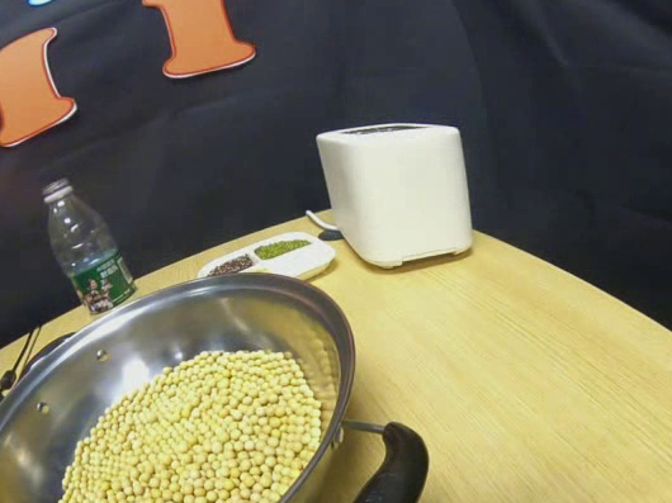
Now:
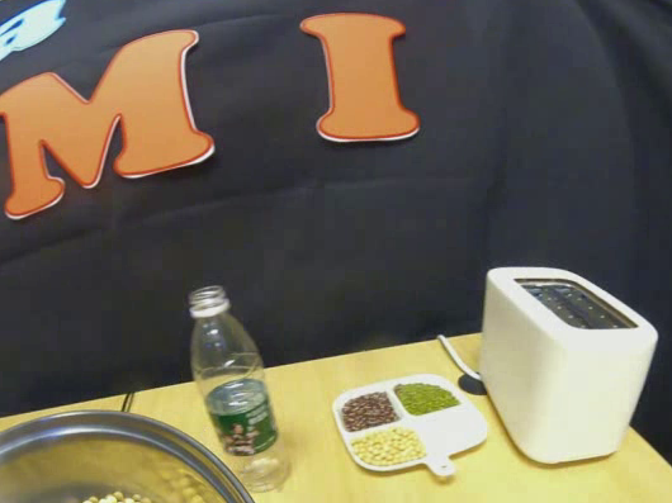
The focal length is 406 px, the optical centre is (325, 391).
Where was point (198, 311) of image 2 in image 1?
[47, 197]
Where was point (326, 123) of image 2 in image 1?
[170, 66]
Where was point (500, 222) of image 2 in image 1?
[347, 113]
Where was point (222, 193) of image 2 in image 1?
[90, 139]
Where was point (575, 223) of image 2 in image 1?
[425, 103]
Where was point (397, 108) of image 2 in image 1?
[233, 42]
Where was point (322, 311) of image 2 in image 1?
[196, 219]
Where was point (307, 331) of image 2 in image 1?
[186, 240]
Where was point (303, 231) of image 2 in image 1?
[163, 153]
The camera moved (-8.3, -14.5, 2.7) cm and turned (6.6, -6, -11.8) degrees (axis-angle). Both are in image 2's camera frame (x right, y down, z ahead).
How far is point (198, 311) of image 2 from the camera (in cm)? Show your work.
In image 1: (47, 197)
Lens distortion: too large to triangulate
Depth by eye: about 28.7 cm
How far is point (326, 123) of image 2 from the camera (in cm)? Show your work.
In image 1: (170, 66)
Lens distortion: too large to triangulate
Depth by eye: about 45.4 cm
